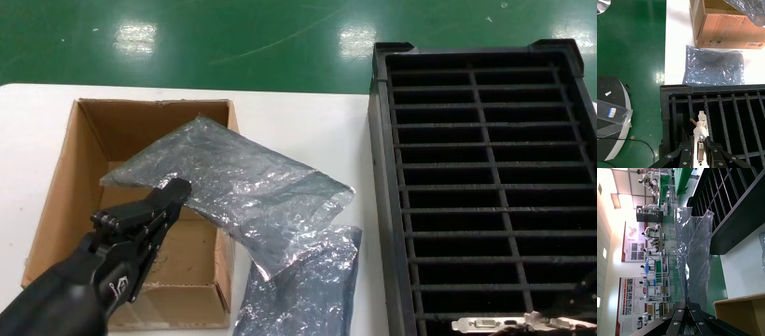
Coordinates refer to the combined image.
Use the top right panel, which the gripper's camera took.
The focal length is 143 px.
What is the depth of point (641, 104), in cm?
111.3
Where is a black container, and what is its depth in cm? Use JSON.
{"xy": [745, 108], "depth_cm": 38.4}
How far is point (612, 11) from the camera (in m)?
1.423
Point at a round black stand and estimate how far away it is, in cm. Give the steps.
Position in the image: (597, 141)
Edges: (604, 76), (604, 160)
Apparent span = 160 - 76 = 84 px
Real span ≈ 46.8 cm
Distance = focal length × real span / apparent span = 143 × 46.8 / 84 = 79.7 cm
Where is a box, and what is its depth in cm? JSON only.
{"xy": [738, 25], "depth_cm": 48.2}
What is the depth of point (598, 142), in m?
0.727
